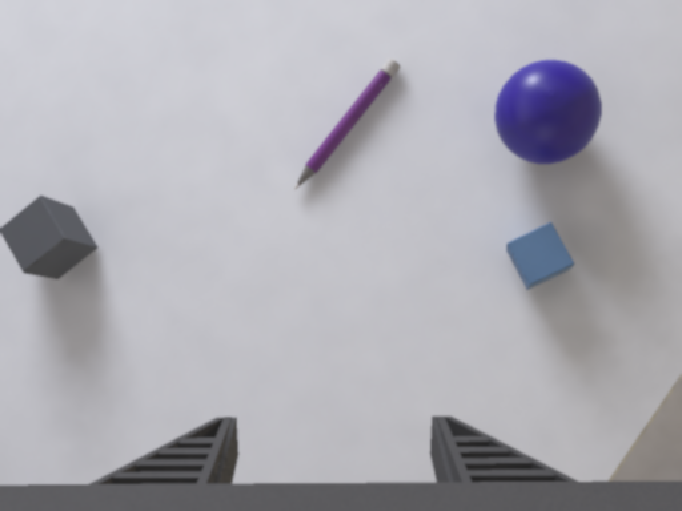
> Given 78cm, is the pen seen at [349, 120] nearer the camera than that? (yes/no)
Yes
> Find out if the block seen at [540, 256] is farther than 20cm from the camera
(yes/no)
Yes
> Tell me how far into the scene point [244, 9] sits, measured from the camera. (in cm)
Roughly 44.8cm
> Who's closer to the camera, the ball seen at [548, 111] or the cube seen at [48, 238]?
The ball
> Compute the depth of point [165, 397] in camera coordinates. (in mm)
Roughly 418mm
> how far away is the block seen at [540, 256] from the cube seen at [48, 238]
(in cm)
Roughly 29.7cm
